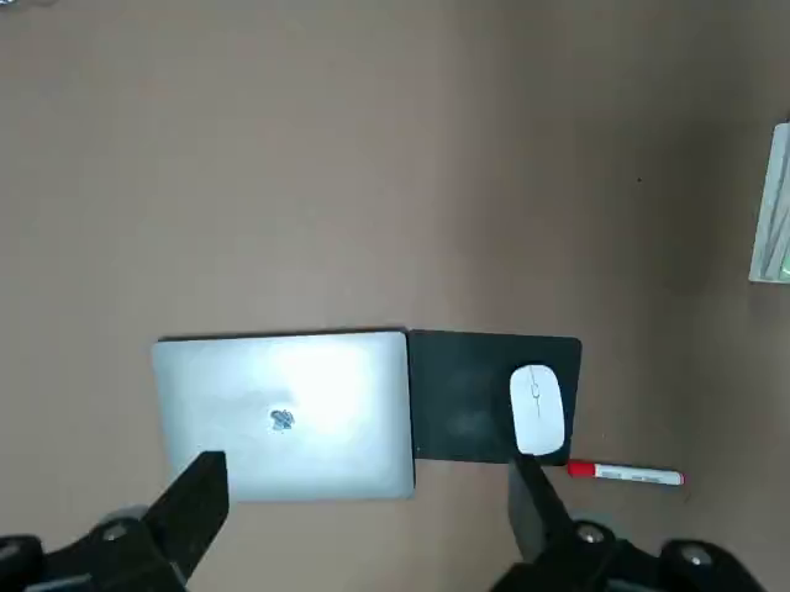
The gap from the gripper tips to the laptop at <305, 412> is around 43.9 cm.
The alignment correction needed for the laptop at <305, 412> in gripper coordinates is 10.9 cm left and 13.4 cm down.
